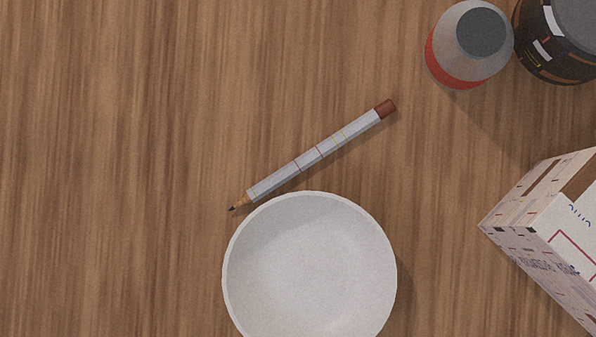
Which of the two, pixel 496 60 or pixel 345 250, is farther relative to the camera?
pixel 345 250

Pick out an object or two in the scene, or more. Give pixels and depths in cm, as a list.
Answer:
- pencil (316,154): 89.3 cm
- bowl (309,269): 89.5 cm

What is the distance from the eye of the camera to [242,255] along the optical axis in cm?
88.5

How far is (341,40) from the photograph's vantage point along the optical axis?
906 millimetres

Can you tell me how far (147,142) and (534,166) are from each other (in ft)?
0.852

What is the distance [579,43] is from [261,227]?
0.248 metres

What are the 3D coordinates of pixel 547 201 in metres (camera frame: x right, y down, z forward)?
(0.133, 0.017, 0.713)

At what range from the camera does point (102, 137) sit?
903 mm

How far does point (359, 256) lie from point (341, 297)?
0.030 m

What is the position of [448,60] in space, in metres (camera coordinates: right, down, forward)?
(0.092, -0.066, 0.823)

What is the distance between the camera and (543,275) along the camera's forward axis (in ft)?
2.723

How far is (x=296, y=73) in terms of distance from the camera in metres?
0.905

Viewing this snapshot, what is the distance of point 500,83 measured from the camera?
904 mm

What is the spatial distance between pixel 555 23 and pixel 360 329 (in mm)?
243

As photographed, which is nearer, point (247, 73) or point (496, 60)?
point (496, 60)

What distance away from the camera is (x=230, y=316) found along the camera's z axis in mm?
873

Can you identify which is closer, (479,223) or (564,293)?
(564,293)

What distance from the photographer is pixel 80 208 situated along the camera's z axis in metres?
0.901
